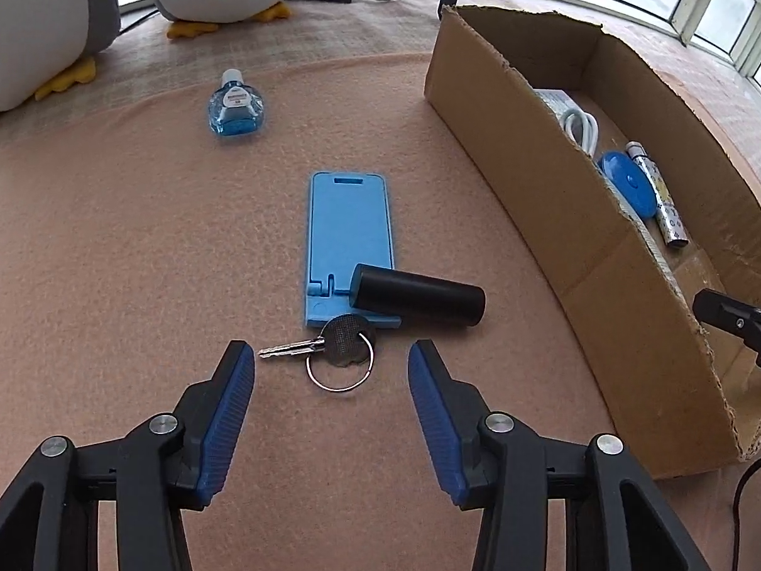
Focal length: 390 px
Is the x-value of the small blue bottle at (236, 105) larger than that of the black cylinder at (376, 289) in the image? no
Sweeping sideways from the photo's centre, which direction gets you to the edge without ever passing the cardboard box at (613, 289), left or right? left
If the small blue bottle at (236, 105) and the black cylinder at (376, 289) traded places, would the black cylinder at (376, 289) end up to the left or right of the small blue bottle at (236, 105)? left
